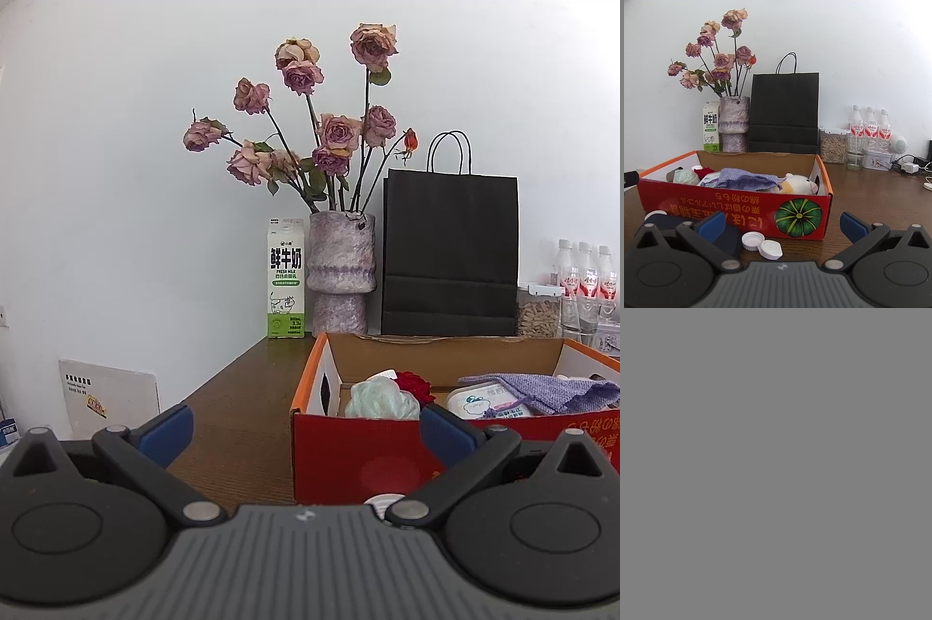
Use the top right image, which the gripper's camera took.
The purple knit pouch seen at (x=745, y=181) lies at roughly 230 millimeters from the camera.
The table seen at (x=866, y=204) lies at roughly 316 millimeters from the camera.
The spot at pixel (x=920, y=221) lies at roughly 232 millimeters from the camera.
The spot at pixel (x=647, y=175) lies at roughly 268 millimeters from the camera.
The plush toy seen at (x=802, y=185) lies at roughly 294 millimeters from the camera.
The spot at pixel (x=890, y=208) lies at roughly 294 millimeters from the camera.
